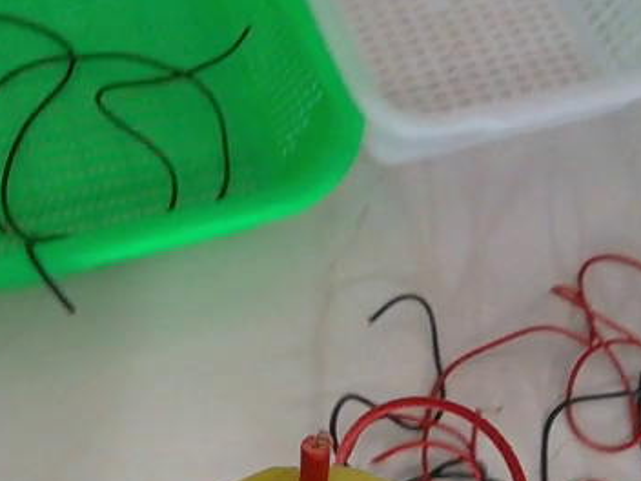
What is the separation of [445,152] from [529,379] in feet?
0.496

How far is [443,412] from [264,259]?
0.135m

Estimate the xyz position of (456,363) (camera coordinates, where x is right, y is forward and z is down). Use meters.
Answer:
(0.078, 0.416, 0.071)

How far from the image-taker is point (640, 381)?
0.427 metres

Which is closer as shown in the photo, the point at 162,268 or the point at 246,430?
the point at 246,430

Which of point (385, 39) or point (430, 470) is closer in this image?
point (430, 470)

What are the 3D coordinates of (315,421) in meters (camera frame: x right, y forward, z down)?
(-0.003, 0.394, 0.100)

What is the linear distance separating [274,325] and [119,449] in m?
0.107

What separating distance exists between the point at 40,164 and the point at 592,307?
349 millimetres

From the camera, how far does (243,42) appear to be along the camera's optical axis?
1.510 feet

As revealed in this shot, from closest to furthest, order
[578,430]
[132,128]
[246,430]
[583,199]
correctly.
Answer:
[246,430]
[578,430]
[132,128]
[583,199]

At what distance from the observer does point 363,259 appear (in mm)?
438

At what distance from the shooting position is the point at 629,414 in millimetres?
421

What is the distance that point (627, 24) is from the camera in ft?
1.636

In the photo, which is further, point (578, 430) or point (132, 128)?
point (132, 128)

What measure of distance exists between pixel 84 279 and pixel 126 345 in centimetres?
4.6

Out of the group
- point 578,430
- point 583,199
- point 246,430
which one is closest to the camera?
point 246,430

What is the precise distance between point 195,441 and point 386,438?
10.4cm

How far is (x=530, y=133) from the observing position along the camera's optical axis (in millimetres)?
494

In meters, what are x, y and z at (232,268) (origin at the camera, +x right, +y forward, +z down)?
(-0.052, 0.422, 0.017)

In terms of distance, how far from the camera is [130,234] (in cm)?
31.8

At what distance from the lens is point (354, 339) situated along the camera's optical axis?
41.6 centimetres

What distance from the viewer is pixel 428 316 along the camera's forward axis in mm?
429
